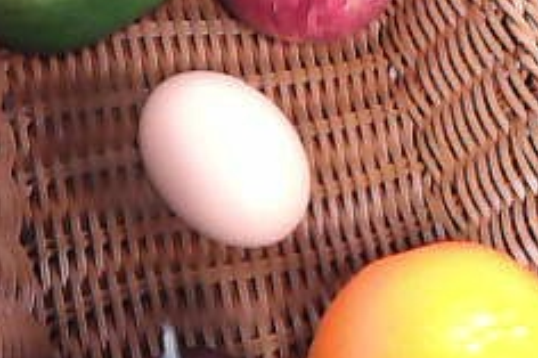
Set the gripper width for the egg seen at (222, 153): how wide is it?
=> 4.1 centimeters
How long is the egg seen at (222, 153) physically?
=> 5.8 centimeters
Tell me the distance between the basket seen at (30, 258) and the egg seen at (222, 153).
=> 6.7 centimeters
